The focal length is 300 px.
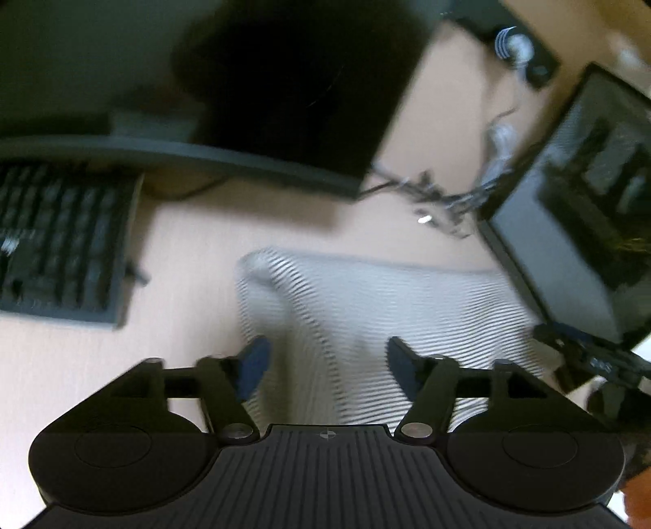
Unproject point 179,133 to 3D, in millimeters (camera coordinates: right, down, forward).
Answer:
(-94, -89, 168)

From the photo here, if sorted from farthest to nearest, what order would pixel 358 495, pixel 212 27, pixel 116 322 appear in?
pixel 116 322 > pixel 212 27 > pixel 358 495

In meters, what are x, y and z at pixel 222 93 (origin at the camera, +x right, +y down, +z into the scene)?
(-0.063, -0.109, 0.157)

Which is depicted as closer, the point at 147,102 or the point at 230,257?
the point at 147,102

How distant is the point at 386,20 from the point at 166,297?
24.7 centimetres

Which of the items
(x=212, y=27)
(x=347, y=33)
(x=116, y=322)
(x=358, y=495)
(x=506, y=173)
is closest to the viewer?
(x=358, y=495)

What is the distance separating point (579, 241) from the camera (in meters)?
0.326

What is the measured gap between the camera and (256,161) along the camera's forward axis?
0.195 m

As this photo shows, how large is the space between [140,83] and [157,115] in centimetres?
2.6

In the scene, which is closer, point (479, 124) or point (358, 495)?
point (358, 495)

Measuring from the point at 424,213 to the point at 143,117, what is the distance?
41.3cm

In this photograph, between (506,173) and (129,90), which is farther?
(506,173)

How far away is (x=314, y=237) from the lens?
1.051 feet

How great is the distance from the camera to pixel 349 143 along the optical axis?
0.662 ft

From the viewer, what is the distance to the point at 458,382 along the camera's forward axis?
0.081 m

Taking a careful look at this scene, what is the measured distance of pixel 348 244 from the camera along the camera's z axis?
0.334 metres

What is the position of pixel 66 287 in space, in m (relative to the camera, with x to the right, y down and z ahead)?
(-0.170, 0.011, 0.147)

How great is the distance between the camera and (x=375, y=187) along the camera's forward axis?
43.6 cm

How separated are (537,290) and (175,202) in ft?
1.641

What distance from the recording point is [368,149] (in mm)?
208

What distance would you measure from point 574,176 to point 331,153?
1.430 feet

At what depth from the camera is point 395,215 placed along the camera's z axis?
0.422 metres

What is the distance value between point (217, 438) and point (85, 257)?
175mm
